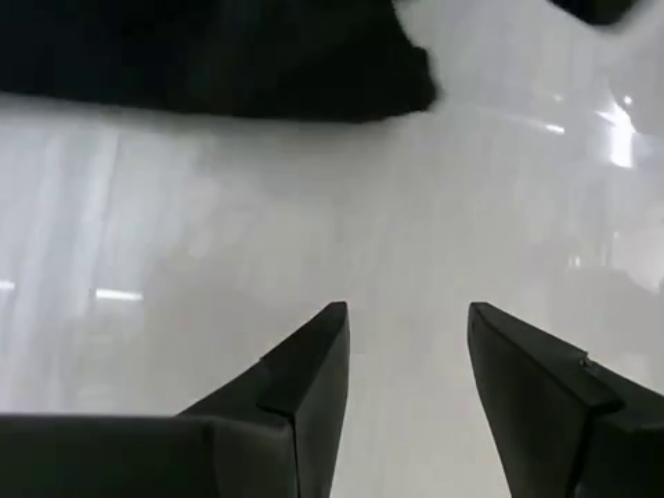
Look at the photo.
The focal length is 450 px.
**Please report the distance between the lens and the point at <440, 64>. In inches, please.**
8.4 inches

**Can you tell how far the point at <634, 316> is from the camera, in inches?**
9.1 inches

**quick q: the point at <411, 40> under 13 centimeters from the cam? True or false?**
False

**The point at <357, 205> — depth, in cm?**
19.4 centimeters

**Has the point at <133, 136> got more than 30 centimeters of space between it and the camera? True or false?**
False

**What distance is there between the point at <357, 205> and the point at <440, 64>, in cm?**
8.5 centimeters

